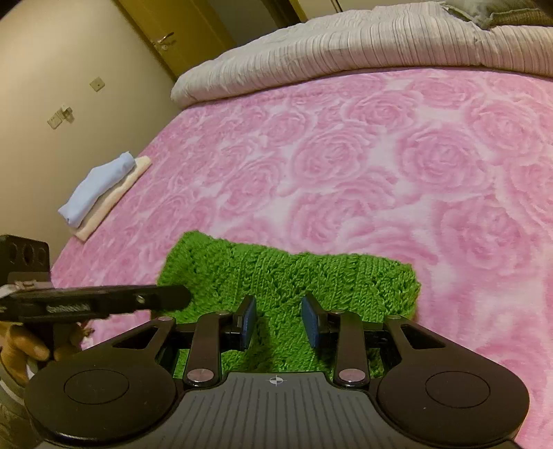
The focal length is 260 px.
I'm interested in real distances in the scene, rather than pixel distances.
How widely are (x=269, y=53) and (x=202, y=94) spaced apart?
34.4cm

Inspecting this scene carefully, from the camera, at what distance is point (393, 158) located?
28.6cm

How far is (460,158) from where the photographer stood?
23.6 cm

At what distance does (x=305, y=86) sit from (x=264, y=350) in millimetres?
593

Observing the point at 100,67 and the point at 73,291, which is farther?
the point at 100,67

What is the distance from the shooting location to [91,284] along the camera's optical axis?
1.405 feet

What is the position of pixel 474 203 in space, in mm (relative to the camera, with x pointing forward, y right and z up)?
(199, 194, 35)

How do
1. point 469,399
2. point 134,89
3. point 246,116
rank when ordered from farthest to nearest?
point 134,89
point 246,116
point 469,399

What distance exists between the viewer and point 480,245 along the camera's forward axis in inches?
6.83

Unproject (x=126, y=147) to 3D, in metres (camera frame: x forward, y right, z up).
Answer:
(1.519, -1.062, 0.652)

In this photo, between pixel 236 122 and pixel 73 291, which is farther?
pixel 236 122

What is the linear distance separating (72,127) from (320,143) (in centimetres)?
169.5

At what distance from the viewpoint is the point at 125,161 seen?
65.5 centimetres

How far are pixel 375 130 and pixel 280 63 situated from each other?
1.301 ft

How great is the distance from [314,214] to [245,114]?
0.45m

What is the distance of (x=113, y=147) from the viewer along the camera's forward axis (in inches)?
56.69

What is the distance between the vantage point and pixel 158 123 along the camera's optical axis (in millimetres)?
1678

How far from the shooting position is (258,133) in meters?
0.49

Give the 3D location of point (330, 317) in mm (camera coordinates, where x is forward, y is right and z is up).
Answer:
(99, 21, -31)

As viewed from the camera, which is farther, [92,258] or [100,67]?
[100,67]

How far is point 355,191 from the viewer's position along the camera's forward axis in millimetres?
283

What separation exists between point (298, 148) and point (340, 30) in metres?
0.40

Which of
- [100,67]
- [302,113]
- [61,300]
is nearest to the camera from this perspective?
[61,300]
